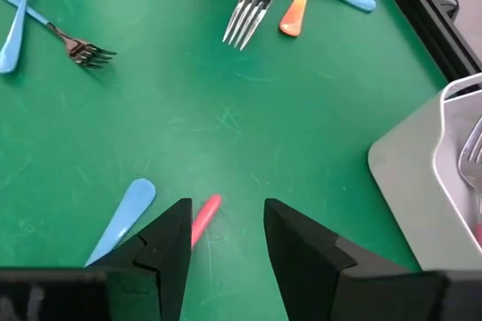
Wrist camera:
Give me the fingertip distance to the teal handle at pixel (x=140, y=193). Measure in cm. Leave out the unit. 11.8
I need to line up with the orange handle at pixel (x=291, y=22). How far sideways (cm)? 7.8 right
Sideways and up-down adjustment to point the claw at the blue-handled fork at pixel (x=87, y=54) (cm)? 10.8 left / 5.5 up
from the fingertips, is the pink handle at pixel (x=211, y=205) under 5cm away nope
For the gripper to line up with the orange handle at pixel (x=291, y=22), what vertical move in the end effector's frame is needed (cm)? 8.4 up
